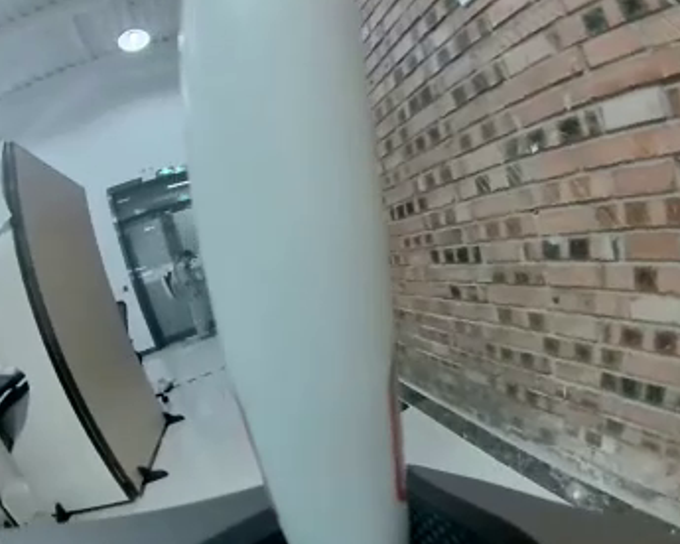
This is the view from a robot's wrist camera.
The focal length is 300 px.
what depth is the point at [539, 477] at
The camera is separated from the point at [539, 477] by 0.658 m.
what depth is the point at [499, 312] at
The camera is separated from the point at [499, 312] by 0.742 m.
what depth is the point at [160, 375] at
The camera is separated from the point at [160, 375] by 3.254 m.
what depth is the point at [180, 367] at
The camera is separated from the point at [180, 367] by 3.392 m.
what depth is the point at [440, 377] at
The camera is separated from the point at [440, 377] by 1.091 m.
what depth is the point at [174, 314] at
The camera is separated from the point at [174, 314] by 5.260 m.
